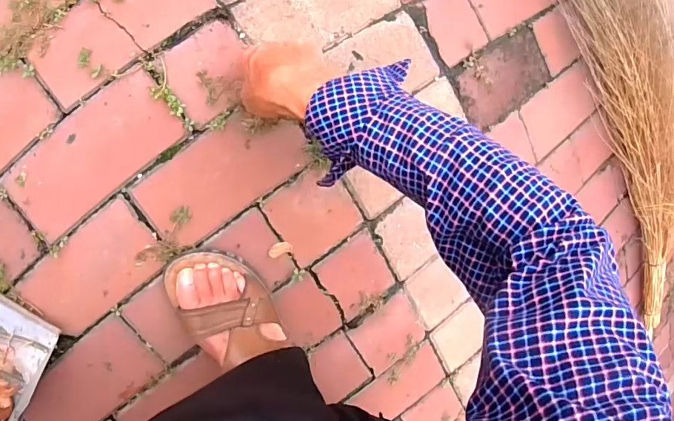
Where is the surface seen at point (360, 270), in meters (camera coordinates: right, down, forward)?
(0.032, 0.081, 0.617)

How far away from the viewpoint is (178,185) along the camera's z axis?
19.68 inches

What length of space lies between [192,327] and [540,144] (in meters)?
0.62

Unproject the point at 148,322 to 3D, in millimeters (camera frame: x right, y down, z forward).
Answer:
(-228, 132, 508)

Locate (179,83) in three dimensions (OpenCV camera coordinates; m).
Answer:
(-0.171, -0.149, 0.479)

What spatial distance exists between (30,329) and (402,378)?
1.830ft

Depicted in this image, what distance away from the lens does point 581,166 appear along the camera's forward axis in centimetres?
78.6

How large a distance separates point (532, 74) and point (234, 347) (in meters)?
0.63

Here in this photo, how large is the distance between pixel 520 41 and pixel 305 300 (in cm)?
54.3

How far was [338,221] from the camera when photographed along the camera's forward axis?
59.2 centimetres

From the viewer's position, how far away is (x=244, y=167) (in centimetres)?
52.7

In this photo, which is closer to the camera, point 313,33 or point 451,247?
point 451,247

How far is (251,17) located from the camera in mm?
504

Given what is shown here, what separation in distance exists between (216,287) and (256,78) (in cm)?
23.7

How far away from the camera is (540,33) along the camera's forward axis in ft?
2.28

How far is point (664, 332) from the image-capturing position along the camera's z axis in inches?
43.83

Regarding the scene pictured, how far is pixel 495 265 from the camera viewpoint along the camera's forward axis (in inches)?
13.00

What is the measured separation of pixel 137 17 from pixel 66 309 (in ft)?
1.16

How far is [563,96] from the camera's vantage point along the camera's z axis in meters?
0.73
